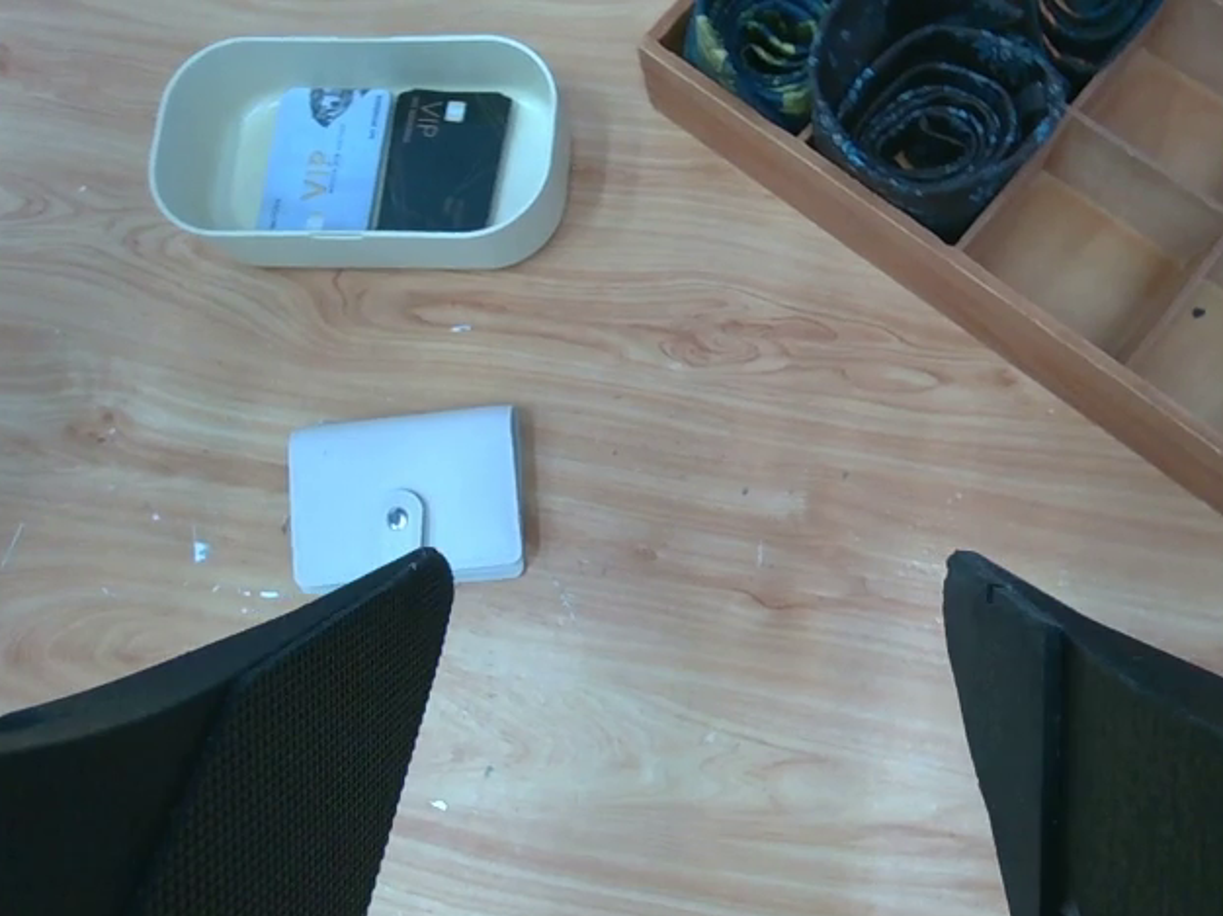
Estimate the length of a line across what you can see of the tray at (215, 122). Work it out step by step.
Real size ~ 19.6 cm
Opposite edges: (151, 152), (569, 152)
Size in pixels = 569 - 151 = 418 px
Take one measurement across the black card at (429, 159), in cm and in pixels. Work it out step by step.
Real size ~ 5.7 cm
Opposite edges: (390, 153), (498, 171)
Size in pixels = sqrt((498 - 390)**2 + (171 - 153)**2) = 109 px
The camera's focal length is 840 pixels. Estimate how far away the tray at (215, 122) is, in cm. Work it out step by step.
Distance = focal length * real size / size in pixels = 840 * 19.6 / 418 = 39.4 cm
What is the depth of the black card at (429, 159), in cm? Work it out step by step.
Distance = focal length * real size / size in pixels = 840 * 5.7 / 109 = 43.9 cm
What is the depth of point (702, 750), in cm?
36.3
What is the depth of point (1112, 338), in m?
0.38
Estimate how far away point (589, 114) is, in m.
0.43
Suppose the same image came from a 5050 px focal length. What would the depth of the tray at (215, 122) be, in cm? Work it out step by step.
Distance = focal length * real size / size in pixels = 5050 * 19.6 / 418 = 236.8 cm
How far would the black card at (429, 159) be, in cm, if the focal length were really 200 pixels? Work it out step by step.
Distance = focal length * real size / size in pixels = 200 * 5.7 / 109 = 10.5 cm
